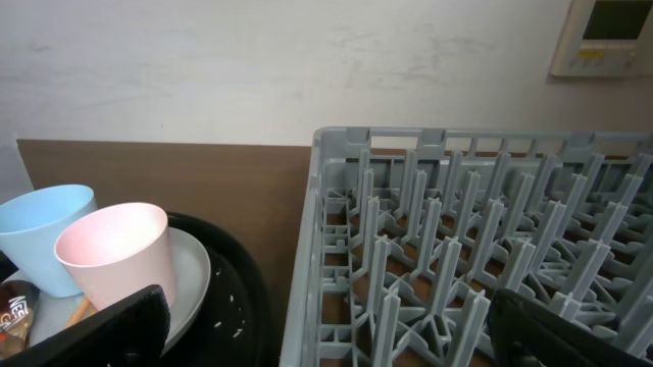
Prompt: If we want the gripper closer to the pale plate near 55,309, do we nudge it right or left?
Response: left

Prompt: Is the small light-blue cup near 42,212 to the right of the gripper? Answer yes or no.
Response: no

Prompt: Judging by the picture, is the pink cup near 112,248 right of the gripper or left of it?
Response: left

